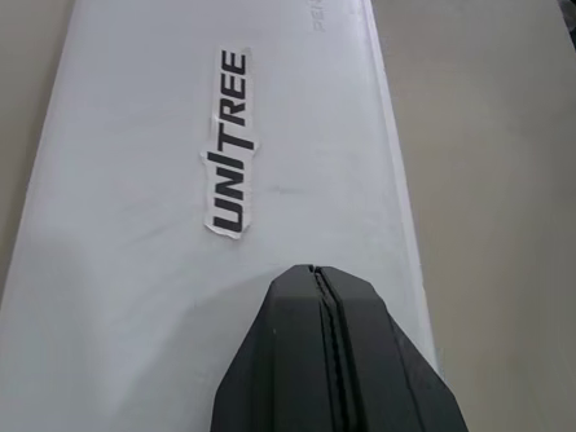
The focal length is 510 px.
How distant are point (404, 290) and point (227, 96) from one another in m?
0.058

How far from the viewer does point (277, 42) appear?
128mm

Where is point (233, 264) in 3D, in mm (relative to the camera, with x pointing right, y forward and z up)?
(-10, 97, -9)

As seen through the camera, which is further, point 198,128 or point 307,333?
point 198,128

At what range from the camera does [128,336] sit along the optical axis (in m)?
0.087

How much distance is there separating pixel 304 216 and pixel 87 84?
5.7cm

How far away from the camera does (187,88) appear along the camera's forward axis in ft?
0.378

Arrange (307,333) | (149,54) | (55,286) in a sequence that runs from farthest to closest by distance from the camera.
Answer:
(149,54), (55,286), (307,333)

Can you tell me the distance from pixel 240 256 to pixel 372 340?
37 mm

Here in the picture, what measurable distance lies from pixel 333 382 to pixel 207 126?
0.067 meters

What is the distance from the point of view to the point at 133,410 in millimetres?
82

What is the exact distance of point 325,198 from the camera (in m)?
0.110

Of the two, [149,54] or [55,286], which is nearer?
[55,286]

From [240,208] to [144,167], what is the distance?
0.070 feet

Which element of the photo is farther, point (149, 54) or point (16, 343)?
point (149, 54)

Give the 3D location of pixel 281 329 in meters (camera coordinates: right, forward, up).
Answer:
(-0.001, 0.071, -0.016)

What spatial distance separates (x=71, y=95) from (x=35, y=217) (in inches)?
1.20

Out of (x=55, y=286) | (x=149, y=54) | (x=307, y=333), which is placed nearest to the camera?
(x=307, y=333)

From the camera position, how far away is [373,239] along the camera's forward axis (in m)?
0.108

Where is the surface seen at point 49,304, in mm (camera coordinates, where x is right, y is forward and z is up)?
(-42, 89, -16)

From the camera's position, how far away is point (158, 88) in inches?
4.49

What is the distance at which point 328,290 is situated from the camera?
0.086 m

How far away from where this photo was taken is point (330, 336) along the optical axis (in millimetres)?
70
